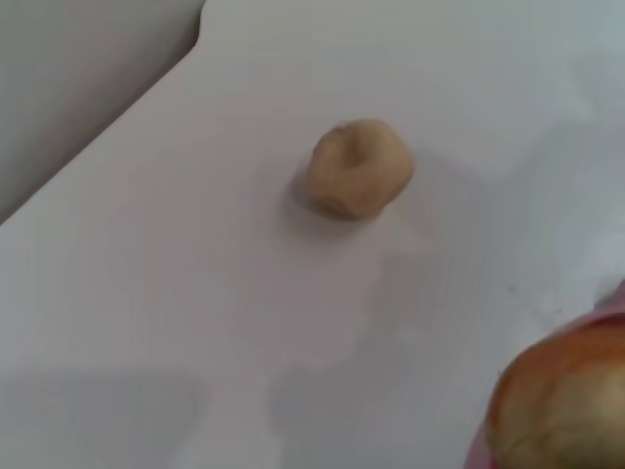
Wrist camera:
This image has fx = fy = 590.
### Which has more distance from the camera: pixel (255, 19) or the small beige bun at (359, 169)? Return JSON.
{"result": "pixel (255, 19)"}

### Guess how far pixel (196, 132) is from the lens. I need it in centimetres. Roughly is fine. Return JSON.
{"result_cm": 38}

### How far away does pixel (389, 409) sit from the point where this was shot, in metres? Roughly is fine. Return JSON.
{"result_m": 0.30}

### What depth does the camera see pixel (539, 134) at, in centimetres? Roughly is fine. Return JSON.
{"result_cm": 41}

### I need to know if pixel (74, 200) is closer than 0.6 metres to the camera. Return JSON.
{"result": true}

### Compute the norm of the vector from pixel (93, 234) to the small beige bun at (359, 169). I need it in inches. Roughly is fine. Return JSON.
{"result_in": 6}

